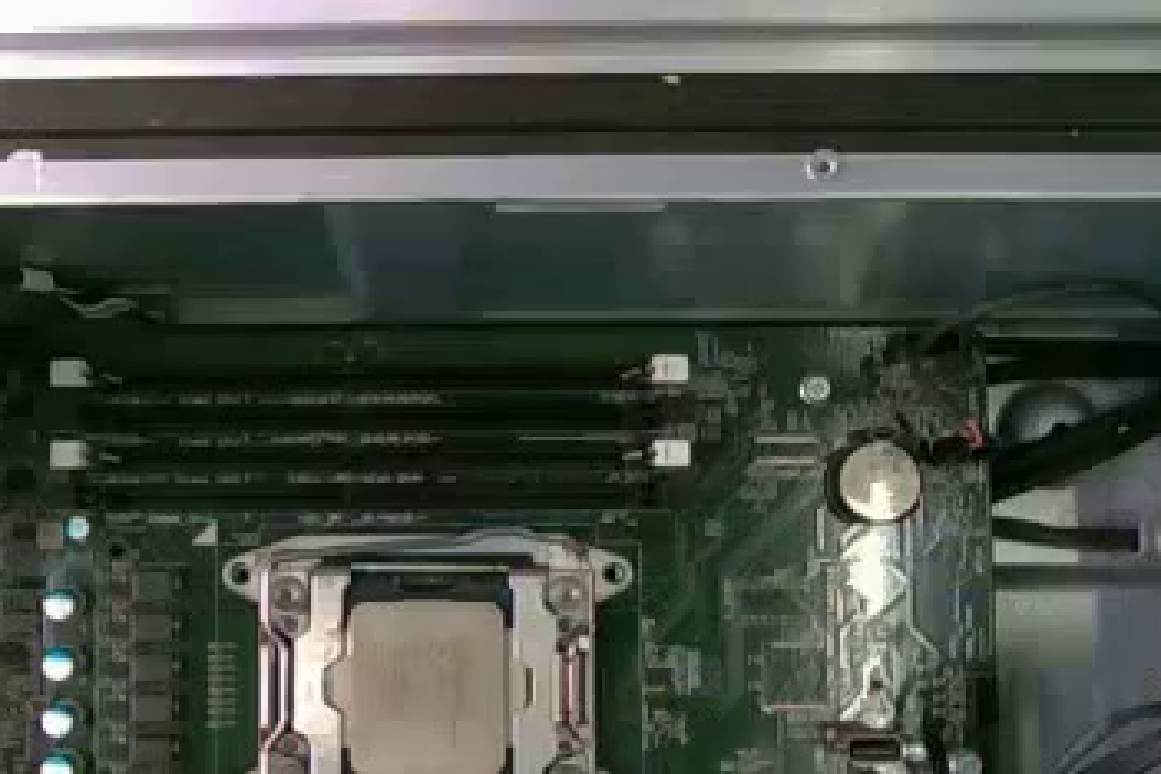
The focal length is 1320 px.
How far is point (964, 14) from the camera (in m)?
0.23
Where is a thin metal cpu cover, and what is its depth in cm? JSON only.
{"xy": [425, 563], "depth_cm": 32.7}
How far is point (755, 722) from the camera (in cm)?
32.8
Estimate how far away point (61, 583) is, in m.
0.33
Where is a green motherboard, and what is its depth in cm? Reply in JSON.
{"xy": [802, 659], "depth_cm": 32.9}
